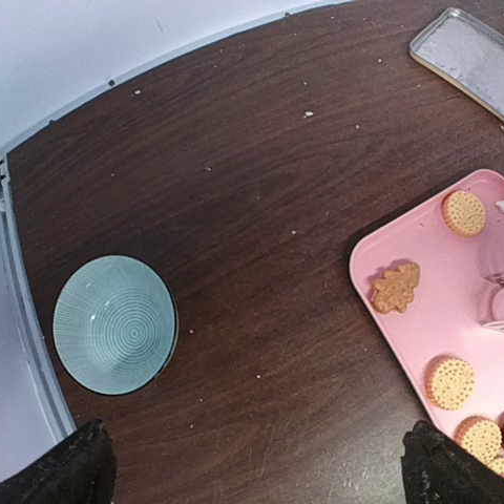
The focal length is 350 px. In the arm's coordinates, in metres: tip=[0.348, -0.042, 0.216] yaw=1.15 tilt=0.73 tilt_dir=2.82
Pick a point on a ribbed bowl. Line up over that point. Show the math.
Ribbed bowl: pixel (116, 319)
Going straight down, the gripper lands at: (279, 396)
Error right in the image ≈ -0.142 m
Error up in the image ≈ 0.061 m
Image right, in the arm's axes = (cos(yaw), sin(yaw)) = (cos(1.15), sin(1.15)) = (0.408, 0.913)
Image up, in the arm's axes = (-sin(yaw), cos(yaw)) = (-0.913, 0.408)
Move = error right × image right + error up × image up = -0.142 × (0.408, 0.913) + 0.061 × (-0.913, 0.408) = (-0.114, -0.105) m
Goal = tip + move = (0.348, -0.042) + (-0.114, -0.105) = (0.234, -0.147) m
Length of the move = √((-0.114)² + (-0.105)²) = 0.155 m
Already lined up (within 0.02 m)? 0.155 ≥ 0.02, so no
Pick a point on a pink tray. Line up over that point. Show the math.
Pink tray: pixel (440, 326)
Going straight down, the gripper lands at: (279, 396)
Error right in the image ≈ 0.149 m
Error up in the image ≈ 0.056 m
Image right, in the arm's axes = (cos(yaw), sin(yaw)) = (cos(1.15), sin(1.15)) = (0.408, 0.913)
Image up, in the arm's axes = (-sin(yaw), cos(yaw)) = (-0.913, 0.408)
Move = error right × image right + error up × image up = 0.149 × (0.408, 0.913) + 0.056 × (-0.913, 0.408) = (0.010, 0.159) m
Goal = tip + move = (0.348, -0.042) + (0.010, 0.159) = (0.358, 0.117) m
Length of the move = √(0.010² + 0.159²) = 0.159 m
Already lined up (within 0.02 m)? 0.159 ≥ 0.02, so no
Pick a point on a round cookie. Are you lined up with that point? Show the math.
Round cookie: pixel (463, 210)
Going straight down, the gripper lands at: (279, 396)
Error right in the image ≈ 0.187 m
Error up in the image ≈ 0.166 m
Image right, in the arm's axes = (cos(yaw), sin(yaw)) = (cos(1.15), sin(1.15)) = (0.408, 0.913)
Image up, in the arm's axes = (-sin(yaw), cos(yaw)) = (-0.913, 0.408)
Move = error right × image right + error up × image up = 0.187 × (0.408, 0.913) + 0.166 × (-0.913, 0.408) = (-0.075, 0.238) m
Goal = tip + move = (0.348, -0.042) + (-0.075, 0.238) = (0.273, 0.196) m
Length of the move = √((-0.075)² + 0.238²) = 0.250 m
Lined up (within 0.02 m)? 0.250 ≥ 0.02, so no
